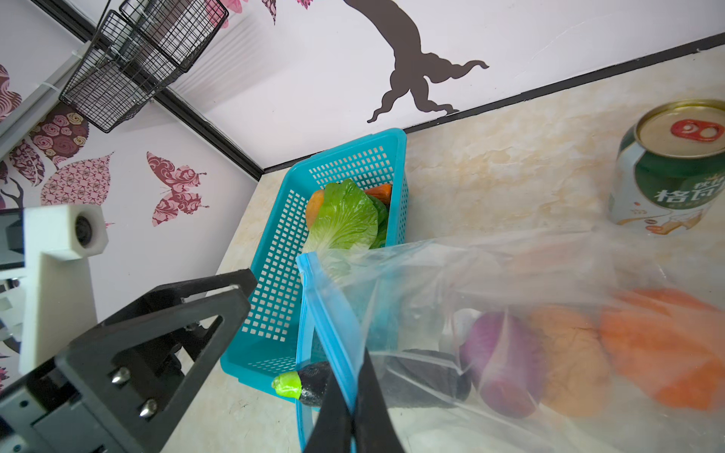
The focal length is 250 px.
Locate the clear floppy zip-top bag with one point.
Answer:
(510, 266)

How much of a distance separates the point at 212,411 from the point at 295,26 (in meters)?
0.674

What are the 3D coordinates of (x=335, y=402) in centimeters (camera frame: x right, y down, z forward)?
(-0.4, 4.7, 6.8)

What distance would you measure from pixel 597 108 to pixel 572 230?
179mm

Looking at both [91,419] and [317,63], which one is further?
[317,63]

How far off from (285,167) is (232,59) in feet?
0.978

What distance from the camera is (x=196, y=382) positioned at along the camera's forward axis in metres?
0.139

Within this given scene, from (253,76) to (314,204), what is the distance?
13.31 inches

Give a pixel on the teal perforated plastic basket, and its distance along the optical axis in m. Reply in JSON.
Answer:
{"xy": [275, 282], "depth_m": 0.453}

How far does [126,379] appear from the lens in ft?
0.418

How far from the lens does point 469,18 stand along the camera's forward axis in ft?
1.285

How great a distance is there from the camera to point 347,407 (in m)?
0.066

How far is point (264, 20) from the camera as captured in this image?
1.542 ft

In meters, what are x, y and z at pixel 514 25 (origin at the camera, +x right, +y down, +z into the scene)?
(0.247, -0.268, 0.384)

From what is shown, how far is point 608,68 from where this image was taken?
37.9cm

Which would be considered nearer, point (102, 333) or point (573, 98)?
point (102, 333)

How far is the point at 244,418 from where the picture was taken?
1.362ft

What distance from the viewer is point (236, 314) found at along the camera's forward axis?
5.97 inches
